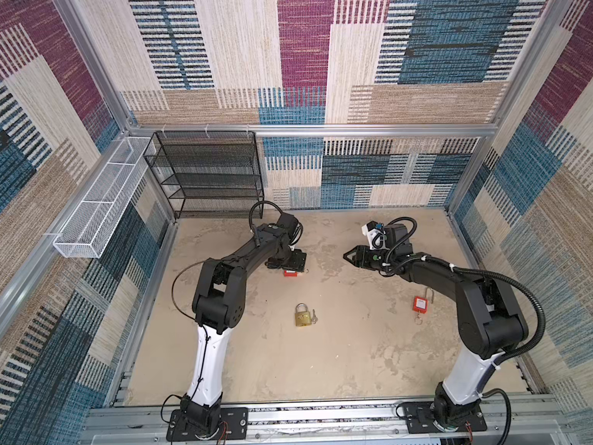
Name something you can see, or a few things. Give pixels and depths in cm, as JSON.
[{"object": "brass padlock", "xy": [302, 319], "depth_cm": 91.4}, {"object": "black wire mesh shelf rack", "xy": [203, 174], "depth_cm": 112.7}]
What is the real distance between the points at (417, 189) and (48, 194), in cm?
120.5
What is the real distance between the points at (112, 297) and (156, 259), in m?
0.288
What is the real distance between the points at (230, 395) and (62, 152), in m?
0.741
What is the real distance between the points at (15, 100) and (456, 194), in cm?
137.8
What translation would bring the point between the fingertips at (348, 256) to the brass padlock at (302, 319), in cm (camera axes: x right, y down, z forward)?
-15.1, 19.2, -4.7
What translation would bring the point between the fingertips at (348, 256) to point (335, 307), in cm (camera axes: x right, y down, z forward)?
-4.4, 16.4, -1.7
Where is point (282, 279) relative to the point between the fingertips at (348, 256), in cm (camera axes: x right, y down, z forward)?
-22.1, 8.3, 6.7
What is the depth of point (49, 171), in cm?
66.4
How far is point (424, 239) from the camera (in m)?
1.146
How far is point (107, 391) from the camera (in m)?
0.833
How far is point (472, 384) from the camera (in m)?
0.589
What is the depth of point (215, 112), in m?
0.938
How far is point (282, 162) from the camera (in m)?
1.110
